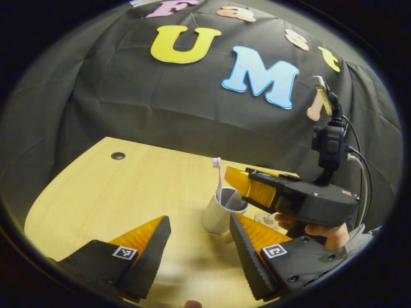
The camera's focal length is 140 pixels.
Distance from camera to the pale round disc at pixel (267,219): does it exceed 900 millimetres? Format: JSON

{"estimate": false}

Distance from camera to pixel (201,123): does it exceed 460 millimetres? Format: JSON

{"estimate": true}

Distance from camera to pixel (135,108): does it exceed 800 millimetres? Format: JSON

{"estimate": false}

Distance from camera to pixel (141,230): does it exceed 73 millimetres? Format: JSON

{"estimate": true}

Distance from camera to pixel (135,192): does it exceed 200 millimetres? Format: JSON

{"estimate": true}

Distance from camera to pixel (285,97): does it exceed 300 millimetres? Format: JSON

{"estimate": true}

